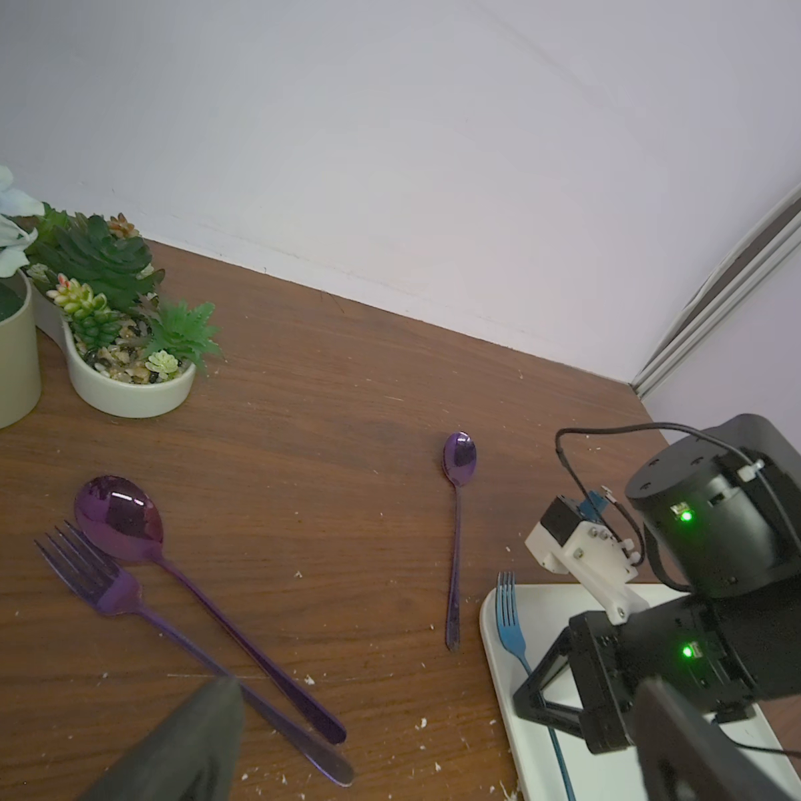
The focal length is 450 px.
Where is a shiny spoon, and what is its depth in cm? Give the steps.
Pixel: (118, 518)
Opposite edges: (86, 484), (343, 741)
Size in pixels = sqrt((343 - 86)^2 + (741 - 484)^2) = 363 px
Real size ≈ 21.4 cm
Distance from the camera = focal length * real size / size in pixels = 450 * 21.4 / 363 = 26.5 cm
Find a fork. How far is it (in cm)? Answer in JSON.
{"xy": [87, 571], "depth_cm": 26.6}
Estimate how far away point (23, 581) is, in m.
0.252
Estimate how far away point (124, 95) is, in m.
0.390
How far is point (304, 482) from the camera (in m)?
0.381
